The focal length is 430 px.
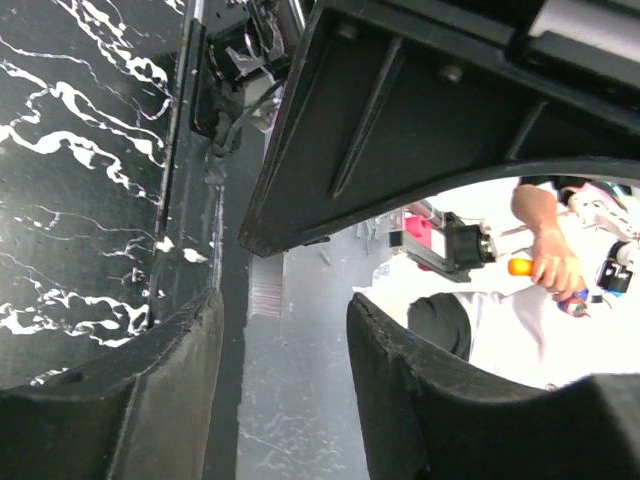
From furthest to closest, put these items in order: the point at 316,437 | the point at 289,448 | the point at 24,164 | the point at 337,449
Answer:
1. the point at 337,449
2. the point at 316,437
3. the point at 289,448
4. the point at 24,164

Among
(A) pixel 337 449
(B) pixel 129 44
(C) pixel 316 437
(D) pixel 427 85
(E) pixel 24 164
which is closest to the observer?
(D) pixel 427 85

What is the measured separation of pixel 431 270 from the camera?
103.9 centimetres

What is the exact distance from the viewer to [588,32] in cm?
9.3

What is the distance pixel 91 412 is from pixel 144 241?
0.356 metres

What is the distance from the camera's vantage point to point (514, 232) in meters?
1.064

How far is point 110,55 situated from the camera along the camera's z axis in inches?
14.62

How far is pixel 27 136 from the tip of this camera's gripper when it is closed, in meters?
0.273

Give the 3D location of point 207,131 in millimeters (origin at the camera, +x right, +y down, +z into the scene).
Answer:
(-121, -116, 456)

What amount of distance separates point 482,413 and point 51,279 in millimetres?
339

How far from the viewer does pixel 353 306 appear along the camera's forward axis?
0.425 ft

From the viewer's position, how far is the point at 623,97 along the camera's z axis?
96 mm

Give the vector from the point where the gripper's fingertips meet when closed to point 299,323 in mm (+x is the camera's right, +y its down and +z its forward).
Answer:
(-14, 89, 413)

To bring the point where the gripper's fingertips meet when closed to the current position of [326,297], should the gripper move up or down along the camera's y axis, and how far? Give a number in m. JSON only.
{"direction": "down", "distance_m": 0.063}

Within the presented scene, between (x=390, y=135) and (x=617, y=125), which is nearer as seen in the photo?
(x=617, y=125)

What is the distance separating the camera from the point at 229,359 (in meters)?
0.447

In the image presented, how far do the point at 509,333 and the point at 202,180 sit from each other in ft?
3.302

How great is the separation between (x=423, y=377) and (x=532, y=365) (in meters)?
1.251

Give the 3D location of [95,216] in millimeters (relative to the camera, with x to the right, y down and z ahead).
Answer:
(-184, -19, 342)

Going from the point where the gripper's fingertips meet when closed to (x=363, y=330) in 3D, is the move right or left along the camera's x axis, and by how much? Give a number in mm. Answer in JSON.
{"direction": "right", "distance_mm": 24}

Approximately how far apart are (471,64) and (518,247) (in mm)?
1049

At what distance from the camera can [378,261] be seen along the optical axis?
2.570 ft

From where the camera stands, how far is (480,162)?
11.7cm

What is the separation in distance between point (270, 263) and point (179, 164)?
0.302m

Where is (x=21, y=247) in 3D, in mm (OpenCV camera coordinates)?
(-213, 5, 292)

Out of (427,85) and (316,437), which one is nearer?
(427,85)

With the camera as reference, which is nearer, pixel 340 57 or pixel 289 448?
pixel 340 57
